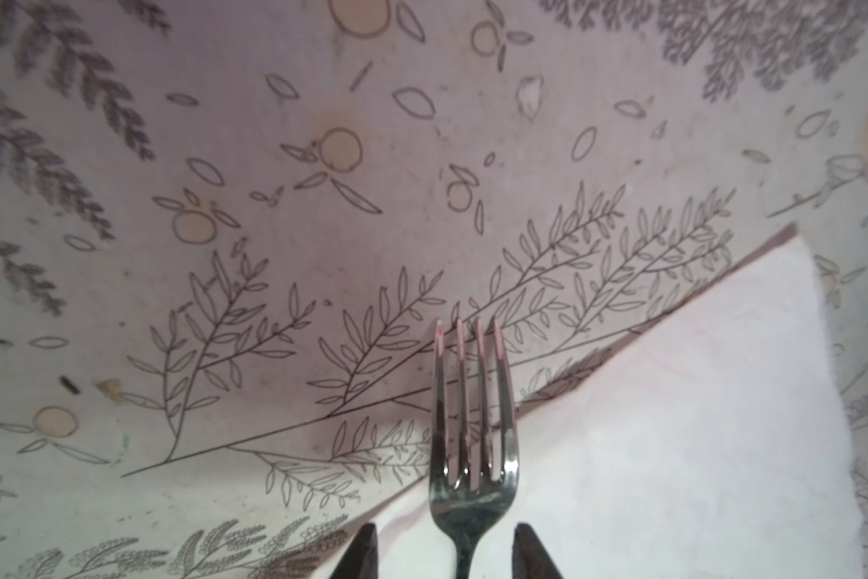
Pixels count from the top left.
the white paper napkin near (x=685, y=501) offset left or right of the gripper = right: 8.2 centimetres
end-effector offset to the fork = right: 0.6 centimetres, up: 0.1 centimetres, forward: 0.9 centimetres
forward end effector travel left to the white paper napkin = 3.0 centimetres
